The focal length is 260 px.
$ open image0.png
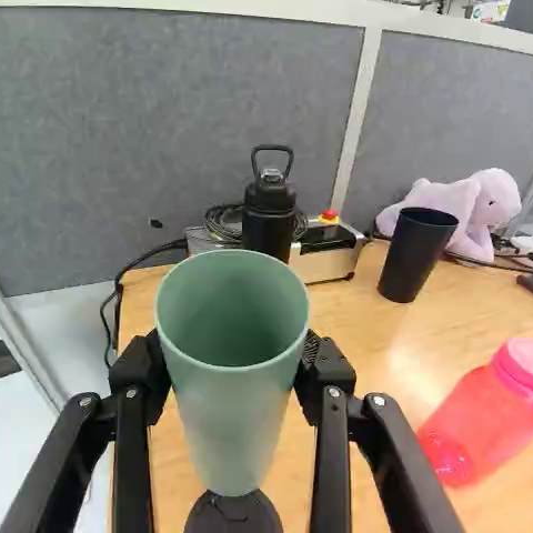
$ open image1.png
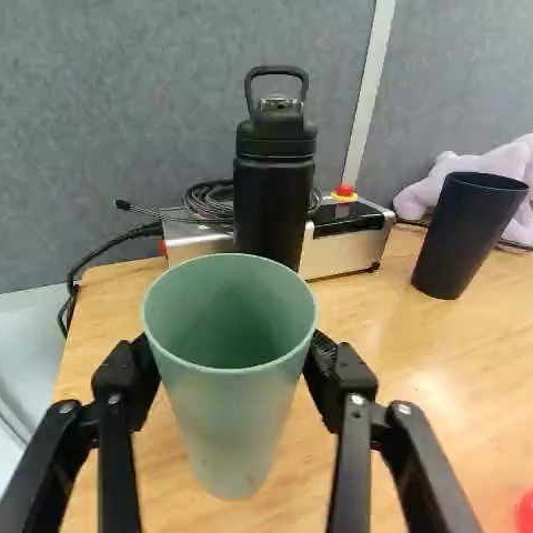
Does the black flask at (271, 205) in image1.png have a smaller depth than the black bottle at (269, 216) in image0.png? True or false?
True.

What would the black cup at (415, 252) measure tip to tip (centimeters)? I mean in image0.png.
17.9 cm.

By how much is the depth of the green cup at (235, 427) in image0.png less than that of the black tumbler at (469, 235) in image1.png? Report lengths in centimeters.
21.1 cm.

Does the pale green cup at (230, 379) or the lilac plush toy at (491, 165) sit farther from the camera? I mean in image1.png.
The lilac plush toy.

